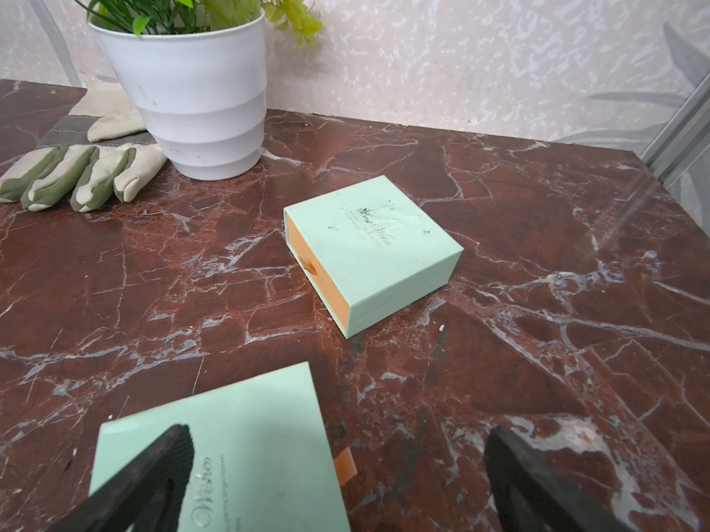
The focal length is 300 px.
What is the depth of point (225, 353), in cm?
18.7
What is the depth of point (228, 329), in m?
0.197
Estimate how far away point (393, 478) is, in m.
0.149
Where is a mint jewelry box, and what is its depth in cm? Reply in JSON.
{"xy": [376, 256], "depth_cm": 19.3}
